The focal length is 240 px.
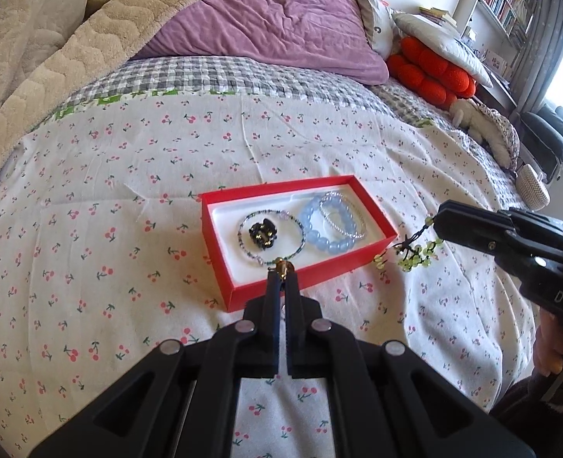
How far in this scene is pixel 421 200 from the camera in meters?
0.369

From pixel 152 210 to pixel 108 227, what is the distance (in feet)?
0.175

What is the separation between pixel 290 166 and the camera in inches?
12.51

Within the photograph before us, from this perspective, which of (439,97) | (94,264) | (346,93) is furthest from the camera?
(439,97)

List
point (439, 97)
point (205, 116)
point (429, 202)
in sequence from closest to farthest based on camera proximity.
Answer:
point (205, 116) < point (429, 202) < point (439, 97)

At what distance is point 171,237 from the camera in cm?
21.8

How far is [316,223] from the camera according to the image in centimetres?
23.2

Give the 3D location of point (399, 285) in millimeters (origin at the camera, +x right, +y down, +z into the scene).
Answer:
(133, 65, 240)

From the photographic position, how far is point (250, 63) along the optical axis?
43.9 cm

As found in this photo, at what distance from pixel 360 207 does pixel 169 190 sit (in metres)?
0.218

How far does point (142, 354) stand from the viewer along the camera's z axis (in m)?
0.151

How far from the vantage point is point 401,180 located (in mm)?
382

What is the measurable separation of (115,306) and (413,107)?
31.28 inches

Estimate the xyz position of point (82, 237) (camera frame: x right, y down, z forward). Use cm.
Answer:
(-20.7, 1.2, 18.5)

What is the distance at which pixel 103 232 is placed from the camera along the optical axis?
195mm

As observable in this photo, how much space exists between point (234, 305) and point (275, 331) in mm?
116

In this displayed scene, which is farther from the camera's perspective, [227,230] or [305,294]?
[305,294]

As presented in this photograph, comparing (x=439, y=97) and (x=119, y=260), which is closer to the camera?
(x=119, y=260)

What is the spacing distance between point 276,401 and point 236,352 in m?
0.141

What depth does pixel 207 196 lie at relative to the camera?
0.200m

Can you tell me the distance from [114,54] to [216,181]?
0.407 meters

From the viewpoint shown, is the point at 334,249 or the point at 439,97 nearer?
the point at 334,249

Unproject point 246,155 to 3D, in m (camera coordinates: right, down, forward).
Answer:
(-0.047, -0.097, 0.305)
